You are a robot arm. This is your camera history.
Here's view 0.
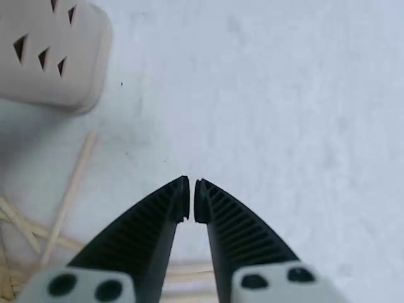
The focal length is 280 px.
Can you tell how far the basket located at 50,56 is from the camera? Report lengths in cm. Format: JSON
{"estimate_cm": 13.4}
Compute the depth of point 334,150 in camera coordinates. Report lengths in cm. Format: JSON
{"estimate_cm": 18.6}
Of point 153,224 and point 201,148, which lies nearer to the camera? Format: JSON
{"estimate": "point 153,224"}
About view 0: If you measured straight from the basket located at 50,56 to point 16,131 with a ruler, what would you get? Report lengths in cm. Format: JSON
{"estimate_cm": 8.9}
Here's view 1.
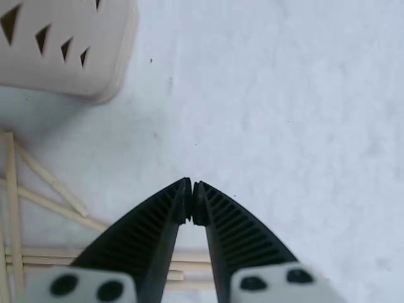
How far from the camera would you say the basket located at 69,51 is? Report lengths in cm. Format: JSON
{"estimate_cm": 11.9}
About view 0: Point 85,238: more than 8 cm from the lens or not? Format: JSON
{"estimate": true}
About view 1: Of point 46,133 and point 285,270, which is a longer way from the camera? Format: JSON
{"estimate": "point 46,133"}
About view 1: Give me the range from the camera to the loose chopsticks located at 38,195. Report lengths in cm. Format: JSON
{"estimate_cm": 19.2}
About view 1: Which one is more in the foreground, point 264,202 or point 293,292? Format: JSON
{"estimate": "point 293,292"}
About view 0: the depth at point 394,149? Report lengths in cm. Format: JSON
{"estimate_cm": 18.5}
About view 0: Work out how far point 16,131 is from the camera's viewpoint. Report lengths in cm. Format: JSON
{"estimate_cm": 19.5}
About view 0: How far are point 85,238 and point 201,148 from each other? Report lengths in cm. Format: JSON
{"estimate_cm": 10.2}
